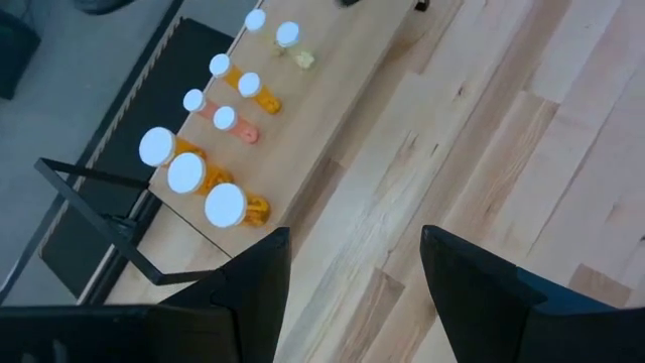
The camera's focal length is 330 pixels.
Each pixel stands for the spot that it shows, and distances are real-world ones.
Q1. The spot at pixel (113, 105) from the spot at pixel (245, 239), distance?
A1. Around 177.1 cm

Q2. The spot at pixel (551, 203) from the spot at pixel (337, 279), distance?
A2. Around 25.2 cm

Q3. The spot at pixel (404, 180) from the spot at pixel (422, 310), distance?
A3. Around 14.9 cm

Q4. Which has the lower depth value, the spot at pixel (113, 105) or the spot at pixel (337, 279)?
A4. The spot at pixel (337, 279)

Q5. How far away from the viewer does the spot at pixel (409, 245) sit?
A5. Around 38.0 cm

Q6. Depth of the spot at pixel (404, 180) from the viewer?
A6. Around 39.6 cm

